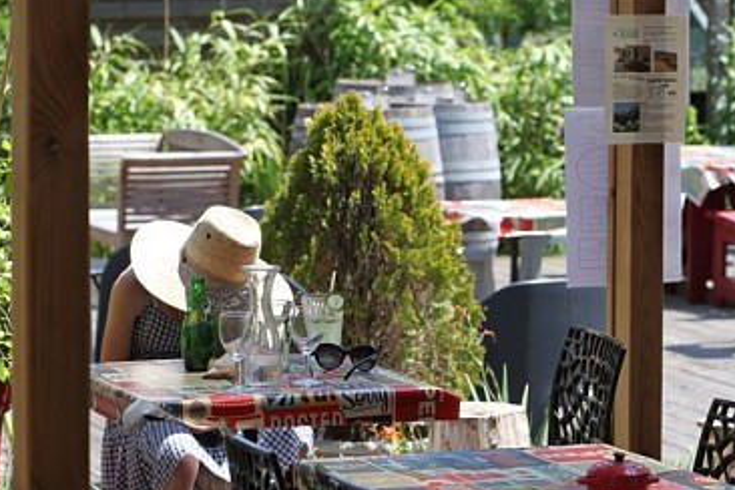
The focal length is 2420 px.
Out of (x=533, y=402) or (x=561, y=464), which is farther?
(x=533, y=402)

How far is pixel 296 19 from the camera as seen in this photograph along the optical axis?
51.6ft

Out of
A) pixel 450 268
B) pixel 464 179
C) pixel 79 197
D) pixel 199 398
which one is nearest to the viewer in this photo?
pixel 79 197

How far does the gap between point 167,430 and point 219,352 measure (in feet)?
0.77

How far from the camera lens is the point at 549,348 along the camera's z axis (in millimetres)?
7447

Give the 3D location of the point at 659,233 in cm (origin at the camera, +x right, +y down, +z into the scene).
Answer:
(72, -3, 596)

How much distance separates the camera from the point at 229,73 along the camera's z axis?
48.5 ft

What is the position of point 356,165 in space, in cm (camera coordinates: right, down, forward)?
(-3, -23, 704)

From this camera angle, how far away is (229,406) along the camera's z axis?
17.6 feet

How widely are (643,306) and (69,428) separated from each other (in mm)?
2132

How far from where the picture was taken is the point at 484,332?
7.39 m

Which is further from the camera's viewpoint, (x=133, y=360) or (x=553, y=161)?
(x=553, y=161)

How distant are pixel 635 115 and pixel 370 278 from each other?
1366 mm

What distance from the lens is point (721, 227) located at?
40.5 ft

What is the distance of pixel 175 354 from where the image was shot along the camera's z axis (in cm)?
625

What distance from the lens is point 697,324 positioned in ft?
38.9

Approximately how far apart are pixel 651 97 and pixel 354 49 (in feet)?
31.3

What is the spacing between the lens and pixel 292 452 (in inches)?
238

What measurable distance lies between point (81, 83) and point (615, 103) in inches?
82.6

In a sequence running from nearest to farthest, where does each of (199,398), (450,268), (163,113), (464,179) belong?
(199,398) < (450,268) < (464,179) < (163,113)

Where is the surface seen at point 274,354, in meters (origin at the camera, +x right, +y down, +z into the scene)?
(-0.22, 0.26, 5.66)

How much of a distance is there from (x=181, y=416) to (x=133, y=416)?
0.15m

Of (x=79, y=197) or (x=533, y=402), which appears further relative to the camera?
(x=533, y=402)
